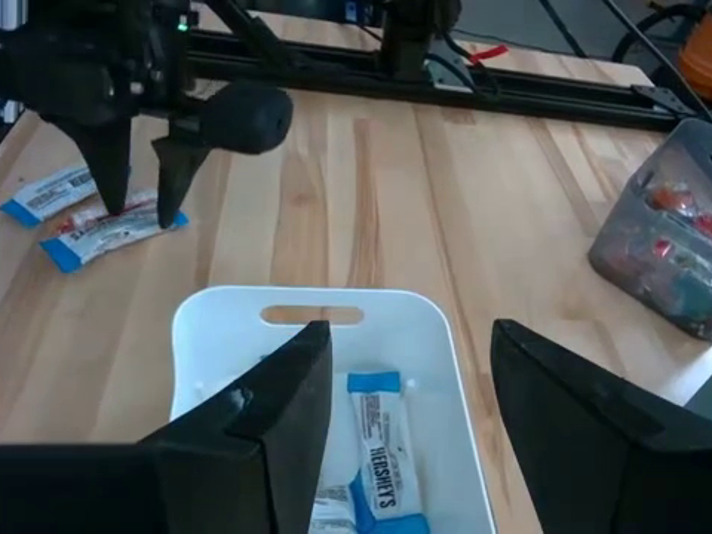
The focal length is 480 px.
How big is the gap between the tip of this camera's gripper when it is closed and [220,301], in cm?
16.4

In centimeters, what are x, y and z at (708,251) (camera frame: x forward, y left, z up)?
(33.1, -25.3, 1.1)

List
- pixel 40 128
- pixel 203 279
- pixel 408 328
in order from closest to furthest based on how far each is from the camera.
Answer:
pixel 408 328 < pixel 203 279 < pixel 40 128

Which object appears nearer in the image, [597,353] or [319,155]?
[597,353]

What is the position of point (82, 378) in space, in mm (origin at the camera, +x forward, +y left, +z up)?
(288, 160, -66)

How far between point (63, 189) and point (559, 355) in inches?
15.37

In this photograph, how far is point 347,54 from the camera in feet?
1.831

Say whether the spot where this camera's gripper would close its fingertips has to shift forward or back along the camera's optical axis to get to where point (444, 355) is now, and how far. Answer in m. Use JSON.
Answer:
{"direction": "forward", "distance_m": 0.141}

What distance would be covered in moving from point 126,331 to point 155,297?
3.0cm

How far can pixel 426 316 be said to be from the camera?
262mm

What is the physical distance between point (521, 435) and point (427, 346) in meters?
0.177

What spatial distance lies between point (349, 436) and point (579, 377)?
0.218m

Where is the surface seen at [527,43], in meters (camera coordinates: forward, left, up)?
(2.776, -1.013, 1.320)

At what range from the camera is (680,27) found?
281.4cm

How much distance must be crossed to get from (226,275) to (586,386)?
31.0cm

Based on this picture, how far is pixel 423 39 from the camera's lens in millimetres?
504

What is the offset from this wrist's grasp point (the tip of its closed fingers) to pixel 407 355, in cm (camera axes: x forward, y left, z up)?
(17.7, -1.5, -3.5)

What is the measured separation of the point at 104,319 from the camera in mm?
316

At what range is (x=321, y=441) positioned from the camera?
0.296ft

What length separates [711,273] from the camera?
33.9cm

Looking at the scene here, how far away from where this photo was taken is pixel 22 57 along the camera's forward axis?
24.3 centimetres

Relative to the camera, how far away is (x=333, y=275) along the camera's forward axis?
1.205 ft

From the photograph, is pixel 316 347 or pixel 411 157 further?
pixel 411 157

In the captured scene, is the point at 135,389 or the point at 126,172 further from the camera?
the point at 126,172

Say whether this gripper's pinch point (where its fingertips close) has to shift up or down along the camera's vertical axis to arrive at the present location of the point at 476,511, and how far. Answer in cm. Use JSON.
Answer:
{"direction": "down", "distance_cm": 8.5}

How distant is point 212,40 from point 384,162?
244 mm

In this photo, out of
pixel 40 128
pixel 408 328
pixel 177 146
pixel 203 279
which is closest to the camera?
pixel 408 328
